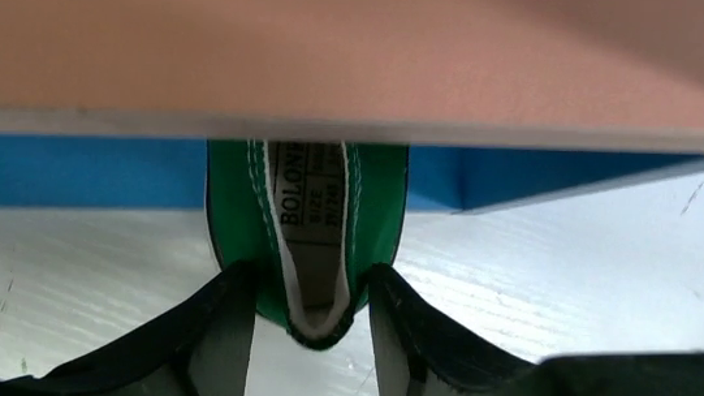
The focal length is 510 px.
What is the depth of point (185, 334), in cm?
9.1
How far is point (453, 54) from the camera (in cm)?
6.5
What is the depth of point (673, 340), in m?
0.22
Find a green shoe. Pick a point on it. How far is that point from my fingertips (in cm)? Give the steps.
Where the fingertips would meet: pixel (311, 272), depth ≈ 14.9 cm
Green shoe: pixel (311, 210), depth ≈ 14.3 cm
Ahead = object depth - fingertip depth = 14.3 - 14.9 = -0.6 cm
Right of the fingertips ≈ 0.0 cm
Down from the fingertips ≈ -1.8 cm
Distance = √(ahead² + right² + down²) = √((-0.6)² + 0.0² + (-1.8)²) = 1.9 cm
